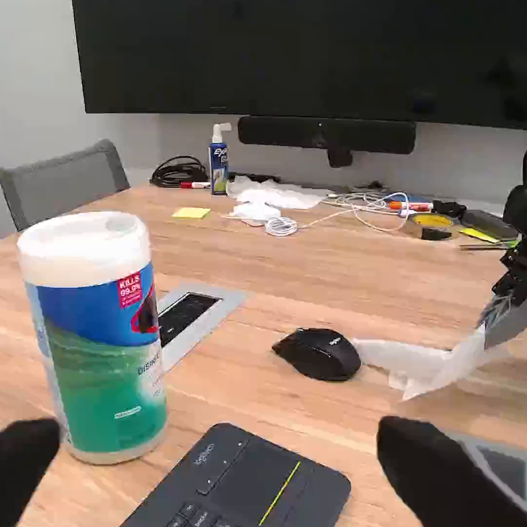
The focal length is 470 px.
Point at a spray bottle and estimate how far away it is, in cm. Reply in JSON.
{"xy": [219, 172], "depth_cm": 129.8}
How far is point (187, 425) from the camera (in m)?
0.482
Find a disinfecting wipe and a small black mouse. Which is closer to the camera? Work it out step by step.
Disinfecting wipe: at (84, 263), depth ≈ 34.6 cm
Small black mouse: at (323, 354), depth ≈ 53.1 cm
Depths: 34.6 < 53.1
Closer: disinfecting wipe
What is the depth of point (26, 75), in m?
1.764
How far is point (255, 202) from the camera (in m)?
1.229
